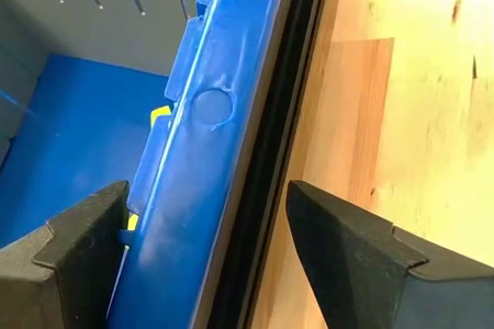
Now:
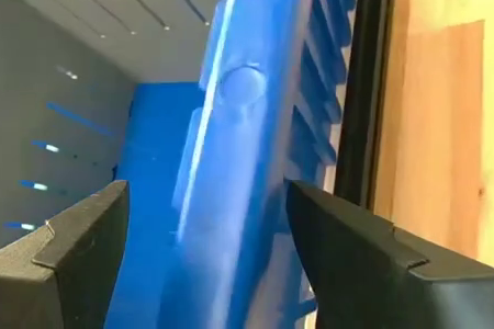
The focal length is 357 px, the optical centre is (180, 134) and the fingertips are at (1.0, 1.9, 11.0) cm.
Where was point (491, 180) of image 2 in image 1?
[381, 183]
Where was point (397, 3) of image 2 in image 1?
[326, 11]
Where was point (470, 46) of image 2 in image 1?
[380, 63]
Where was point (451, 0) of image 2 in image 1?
[371, 16]
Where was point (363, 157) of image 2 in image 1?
[277, 153]
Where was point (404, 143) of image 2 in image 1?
[314, 144]
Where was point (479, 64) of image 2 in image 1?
[385, 78]
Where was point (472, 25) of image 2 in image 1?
[384, 42]
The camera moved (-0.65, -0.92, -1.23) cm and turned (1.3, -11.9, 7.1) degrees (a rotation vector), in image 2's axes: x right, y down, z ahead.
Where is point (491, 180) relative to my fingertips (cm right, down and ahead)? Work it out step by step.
In image 1: (381, 183)
Lens distortion: small, but there's too little parallax to triangulate reliably
Estimated depth ≈ 19.8 cm
Right of the camera ≈ 17.5 cm
Down from the camera ≈ 2.6 cm
From the fingertips = (right, down, depth) - fingertips = (17.5, 2.6, 19.8) - (1.0, 1.9, 11.0) = (16.5, 0.7, 8.8) cm
Between the fingers? no
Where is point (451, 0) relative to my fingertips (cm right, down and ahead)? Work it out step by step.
In image 1: (371, 16)
Lens distortion: small
Corrected for the turn = (371, 16) rotated by (-1.3, 11.9, -7.1) degrees = (458, -22)
Parallax in y = -22 - 0 = -22 px
Pixels from centre = -22 - 134 = -156 px
Depth = (focal length * move down - pixels from centre * move ahead) / parallax = (357 * (-0.92) - (-156) * (-1.23)) / (-22) = (-328.44 - 191.88) / (-22) = -520.32 / (-22) = 23.7 cm
Right of the camera ≈ 18.3 cm
Down from the camera ≈ -9.0 cm
From the fingertips = (right, down, depth) - fingertips = (18.3, -9.0, 23.7) - (1.0, 1.9, 11.0) = (17.3, -10.9, 12.7) cm
Between the fingers? no
